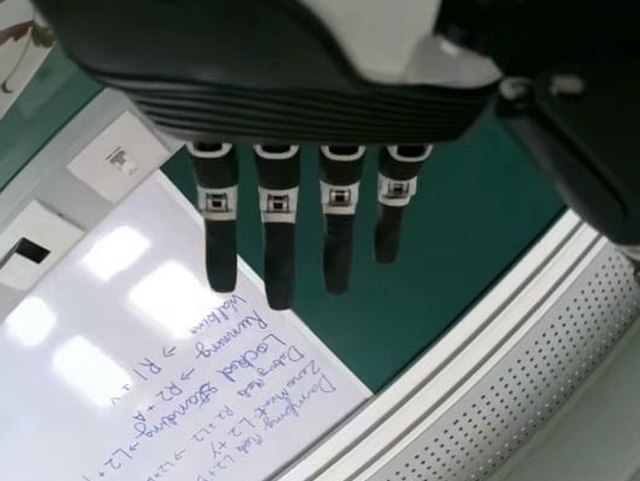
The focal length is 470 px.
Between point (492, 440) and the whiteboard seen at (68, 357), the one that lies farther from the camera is point (492, 440).
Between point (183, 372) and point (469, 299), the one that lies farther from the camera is point (469, 299).
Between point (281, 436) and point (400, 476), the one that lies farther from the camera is point (400, 476).
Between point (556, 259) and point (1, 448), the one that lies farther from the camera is point (556, 259).
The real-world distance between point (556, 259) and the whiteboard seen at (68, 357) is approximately 82.1 cm.
